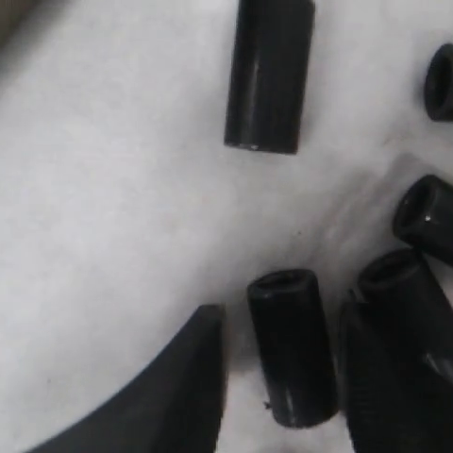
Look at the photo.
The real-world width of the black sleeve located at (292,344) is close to 18 mm.
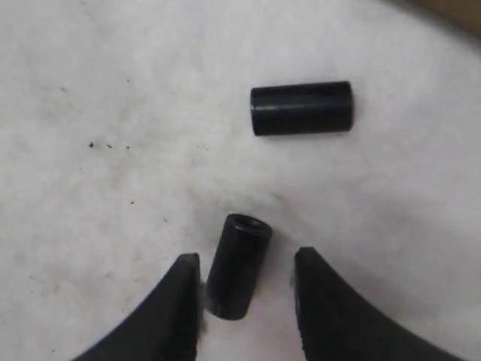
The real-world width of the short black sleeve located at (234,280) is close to 17 mm.
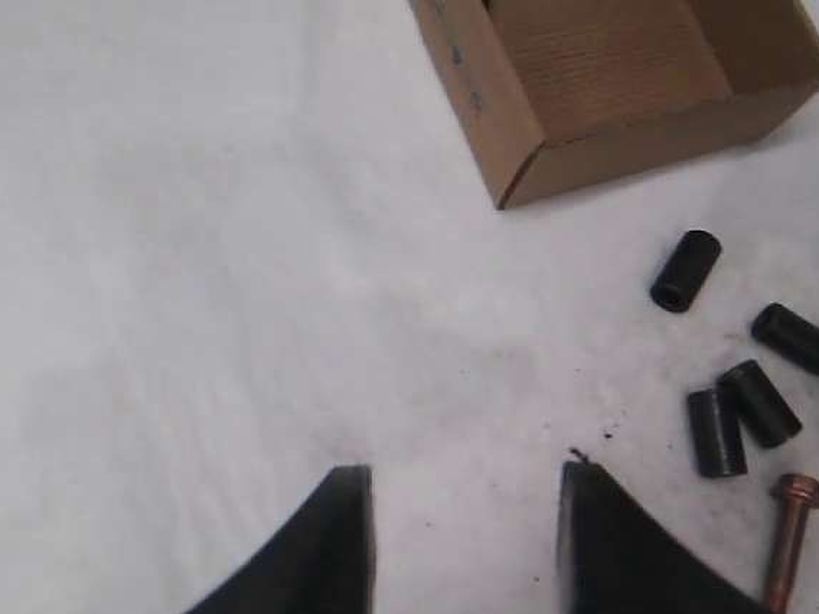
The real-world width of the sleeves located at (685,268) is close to 18 mm.
